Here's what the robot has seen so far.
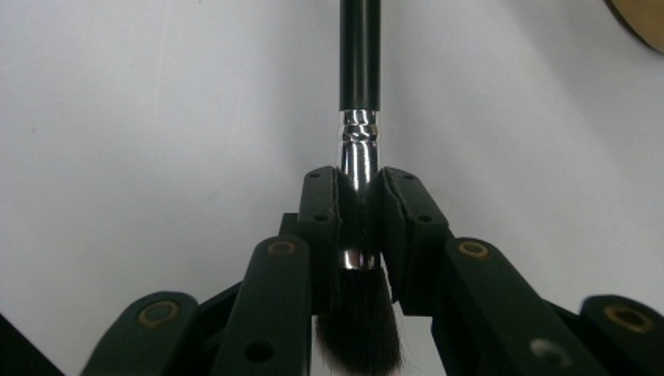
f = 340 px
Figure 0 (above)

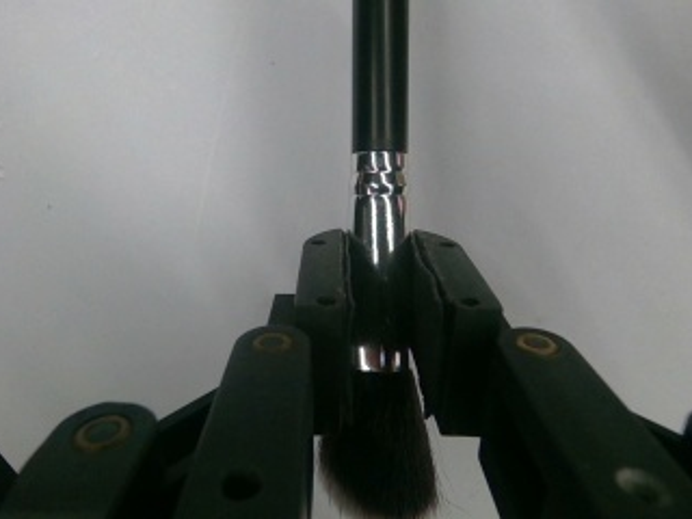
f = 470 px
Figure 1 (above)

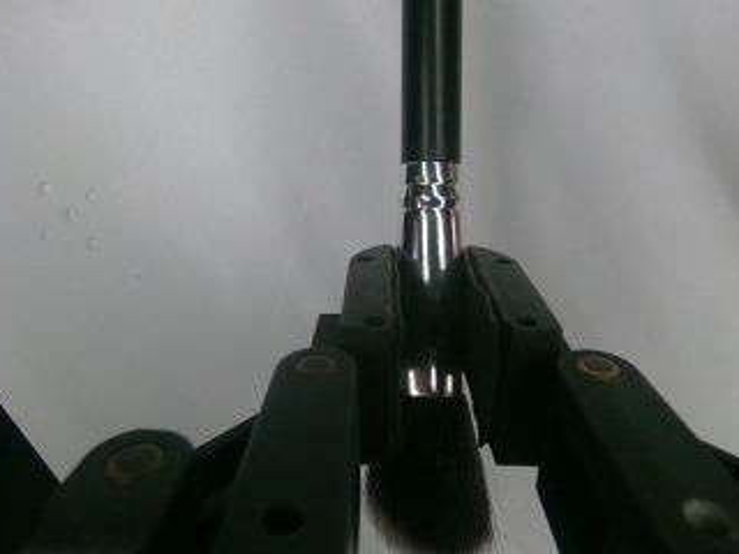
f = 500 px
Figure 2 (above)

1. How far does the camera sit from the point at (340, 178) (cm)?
16.0 cm
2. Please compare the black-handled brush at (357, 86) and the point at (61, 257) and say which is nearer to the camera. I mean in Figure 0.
the black-handled brush at (357, 86)
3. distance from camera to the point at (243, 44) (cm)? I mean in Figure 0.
13.2 cm
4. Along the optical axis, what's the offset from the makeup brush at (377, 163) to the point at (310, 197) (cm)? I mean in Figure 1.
6.5 cm
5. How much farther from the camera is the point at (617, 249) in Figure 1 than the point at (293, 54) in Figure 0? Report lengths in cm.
2.2 cm
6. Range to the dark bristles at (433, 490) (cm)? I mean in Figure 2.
8.5 cm
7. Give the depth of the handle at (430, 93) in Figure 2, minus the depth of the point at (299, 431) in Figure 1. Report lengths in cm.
2.9 cm
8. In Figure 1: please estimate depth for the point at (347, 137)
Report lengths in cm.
14.7 cm
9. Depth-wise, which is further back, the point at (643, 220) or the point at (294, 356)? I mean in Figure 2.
the point at (643, 220)
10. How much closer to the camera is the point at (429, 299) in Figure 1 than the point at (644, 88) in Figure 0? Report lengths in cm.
5.9 cm
